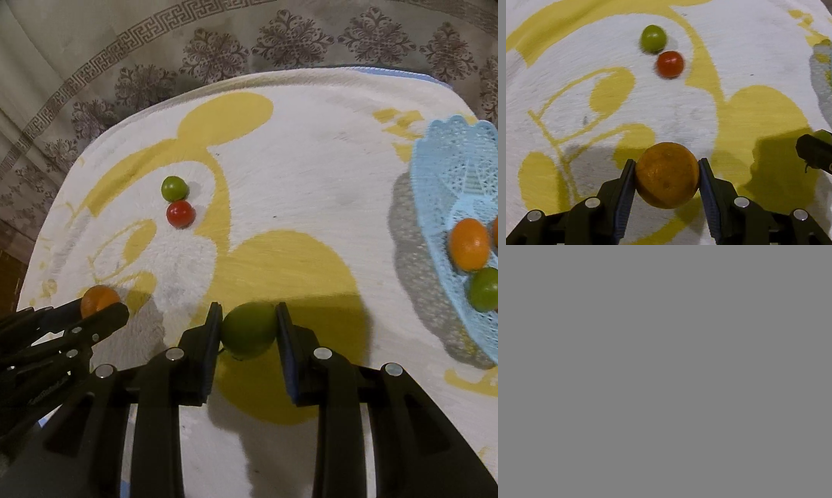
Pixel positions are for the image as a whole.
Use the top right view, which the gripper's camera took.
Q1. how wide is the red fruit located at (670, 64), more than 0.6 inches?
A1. yes

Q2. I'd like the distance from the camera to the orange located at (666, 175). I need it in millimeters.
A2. 101 millimeters

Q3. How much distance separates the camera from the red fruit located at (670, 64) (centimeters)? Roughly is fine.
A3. 19 centimeters

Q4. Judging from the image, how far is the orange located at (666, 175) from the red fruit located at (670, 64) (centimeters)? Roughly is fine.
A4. 12 centimeters

